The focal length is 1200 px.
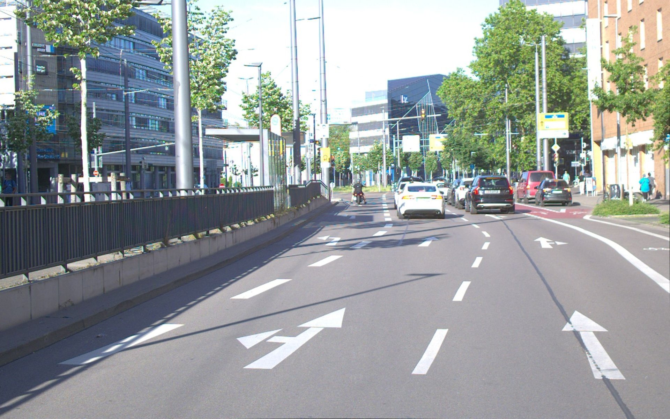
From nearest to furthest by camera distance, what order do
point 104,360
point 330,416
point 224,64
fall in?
point 330,416 → point 104,360 → point 224,64

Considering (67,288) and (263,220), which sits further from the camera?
(263,220)

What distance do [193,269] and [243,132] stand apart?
55.2ft

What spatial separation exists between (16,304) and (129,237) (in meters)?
5.13

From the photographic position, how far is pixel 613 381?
10.1 metres

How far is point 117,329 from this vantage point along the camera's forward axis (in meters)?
13.5

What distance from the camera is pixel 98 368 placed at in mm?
10718

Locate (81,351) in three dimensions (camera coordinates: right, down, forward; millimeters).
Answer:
(-2486, 1434, 11851)

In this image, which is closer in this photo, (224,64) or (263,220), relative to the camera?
(224,64)

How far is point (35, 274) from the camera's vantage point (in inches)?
514

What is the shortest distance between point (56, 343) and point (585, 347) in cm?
533

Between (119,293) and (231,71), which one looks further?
(231,71)

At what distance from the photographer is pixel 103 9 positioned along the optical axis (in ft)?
58.3

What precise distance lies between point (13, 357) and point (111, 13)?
823 cm

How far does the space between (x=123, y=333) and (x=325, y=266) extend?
33.0 ft

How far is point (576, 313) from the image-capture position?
1525 centimetres

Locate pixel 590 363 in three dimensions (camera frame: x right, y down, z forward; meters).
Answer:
(2.40, 1.47, 11.15)

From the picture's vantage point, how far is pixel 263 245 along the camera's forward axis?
2754 centimetres

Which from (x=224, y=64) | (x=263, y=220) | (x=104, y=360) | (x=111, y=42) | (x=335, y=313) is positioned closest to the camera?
(x=104, y=360)

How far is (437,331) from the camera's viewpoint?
1341cm

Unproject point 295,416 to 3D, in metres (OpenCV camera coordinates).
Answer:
(-0.26, 1.48, 8.45)

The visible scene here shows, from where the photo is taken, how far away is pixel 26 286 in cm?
1311

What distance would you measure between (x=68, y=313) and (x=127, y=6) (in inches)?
231
